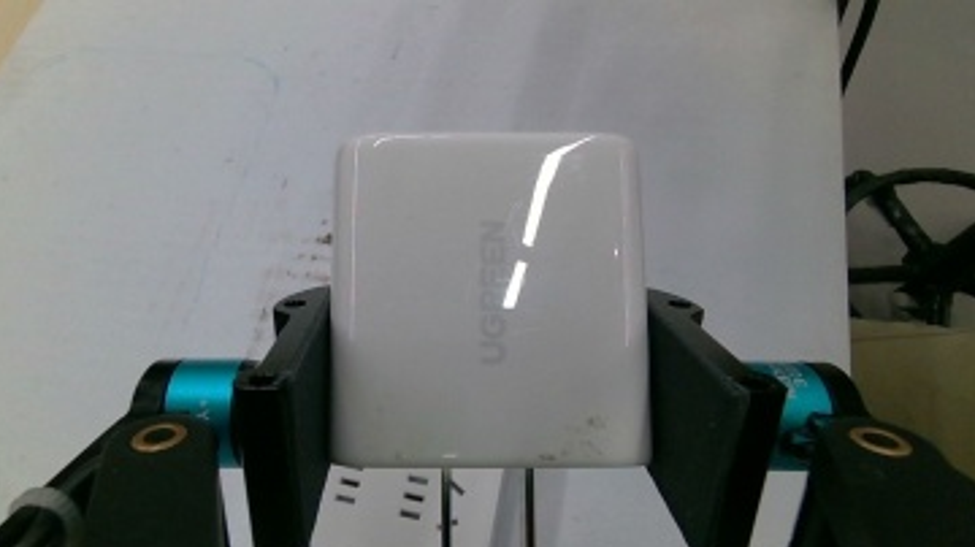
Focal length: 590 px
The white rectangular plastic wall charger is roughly 49 mm across.
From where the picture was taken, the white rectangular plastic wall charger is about 91 mm away.
